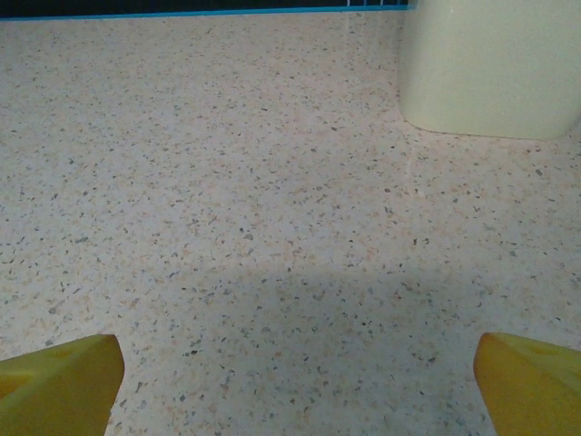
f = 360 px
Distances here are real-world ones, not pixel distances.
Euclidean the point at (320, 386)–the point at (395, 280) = 6.6 cm.
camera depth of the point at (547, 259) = 18.9 cm.
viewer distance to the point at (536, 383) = 7.2 cm.
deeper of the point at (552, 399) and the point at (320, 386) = The point at (320, 386).
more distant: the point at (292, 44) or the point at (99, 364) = The point at (292, 44).
